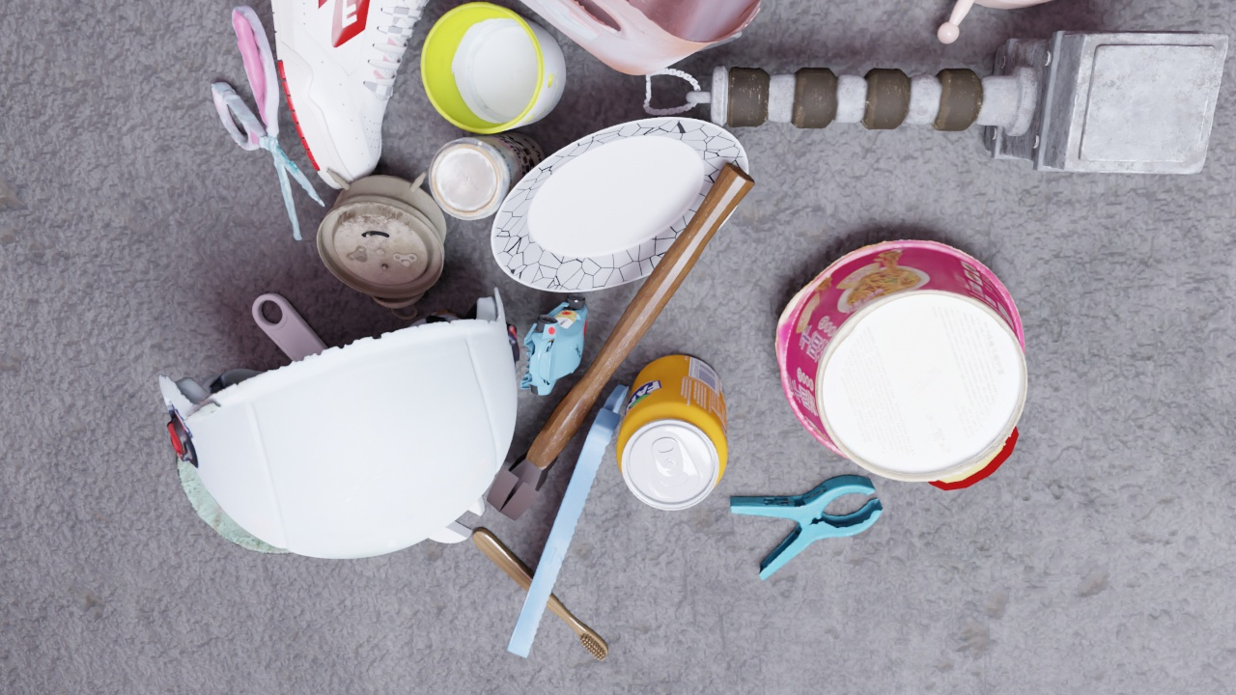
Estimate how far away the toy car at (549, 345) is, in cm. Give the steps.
Edge pixels: (558, 304), (548, 394)
Actual span ≈ 6.9 cm
Apparent span = √((558 - 548)² + (394 - 304)²) = 91 px
Focal length ≈ 890 px
Depth = focal length · actual span / apparent span = 890 · 6.9 / 91 = 67.5 cm
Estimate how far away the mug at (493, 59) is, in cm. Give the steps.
Edge pixels: (420, 67), (565, 67)
Actual span ≈ 10.3 cm
Apparent span = 565 - 420 = 145 px
Depth = focal length · actual span / apparent span = 890 · 10.3 / 145 = 63.2 cm
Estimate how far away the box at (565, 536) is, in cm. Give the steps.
Edge pixels: (620, 385), (515, 653)
Actual span ≈ 23.1 cm
Apparent span = √((620 - 515)² + (653 - 385)²) = 288 px
Depth = focal length · actual span / apparent span = 890 · 23.1 / 288 = 71.4 cm
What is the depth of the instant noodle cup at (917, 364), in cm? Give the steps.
Edge pixels: (777, 361), (1027, 363)
Actual span ≈ 17.7 cm
Apparent span = √((1027 - 777)² + (363 - 361)²) = 250 px
Depth = focal length · actual span / apparent span = 890 · 17.7 / 250 = 63.0 cm
